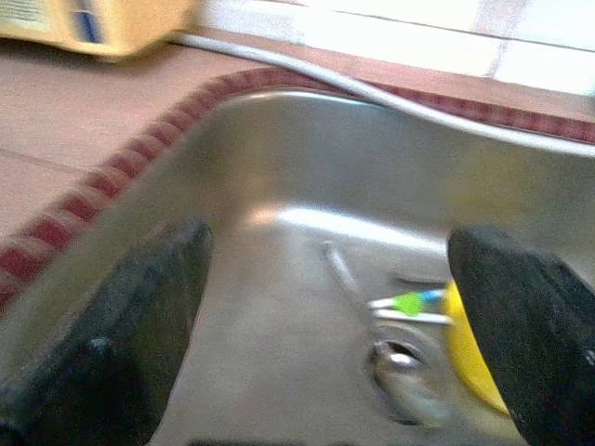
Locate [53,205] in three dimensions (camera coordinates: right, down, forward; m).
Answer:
(-0.124, -0.006, 0.188)

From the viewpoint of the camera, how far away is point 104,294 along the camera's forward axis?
0.064m

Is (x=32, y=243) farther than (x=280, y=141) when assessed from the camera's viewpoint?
No

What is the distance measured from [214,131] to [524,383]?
0.270 meters

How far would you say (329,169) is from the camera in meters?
0.363

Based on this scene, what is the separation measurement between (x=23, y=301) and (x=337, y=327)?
0.238 metres

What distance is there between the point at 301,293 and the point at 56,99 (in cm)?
25.2

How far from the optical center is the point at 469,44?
0.354 m

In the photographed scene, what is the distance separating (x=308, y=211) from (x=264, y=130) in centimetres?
10.1

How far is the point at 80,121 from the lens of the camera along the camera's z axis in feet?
0.822

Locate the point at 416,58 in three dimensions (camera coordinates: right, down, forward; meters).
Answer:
(0.119, -0.160, 0.371)

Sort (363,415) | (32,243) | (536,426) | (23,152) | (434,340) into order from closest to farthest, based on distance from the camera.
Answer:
1. (536,426)
2. (32,243)
3. (23,152)
4. (363,415)
5. (434,340)

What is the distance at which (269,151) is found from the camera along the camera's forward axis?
1.138 feet

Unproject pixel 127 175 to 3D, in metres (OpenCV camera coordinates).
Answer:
(-0.099, -0.025, 0.217)

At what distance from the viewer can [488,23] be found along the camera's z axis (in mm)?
342

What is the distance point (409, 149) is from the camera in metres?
0.328

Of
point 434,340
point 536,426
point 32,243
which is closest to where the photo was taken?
point 536,426

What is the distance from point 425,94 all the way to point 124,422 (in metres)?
0.335

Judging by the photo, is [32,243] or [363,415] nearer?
[32,243]

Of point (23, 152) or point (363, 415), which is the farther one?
point (363, 415)

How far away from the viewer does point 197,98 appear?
0.295 meters

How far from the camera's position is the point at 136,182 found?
21.8 centimetres
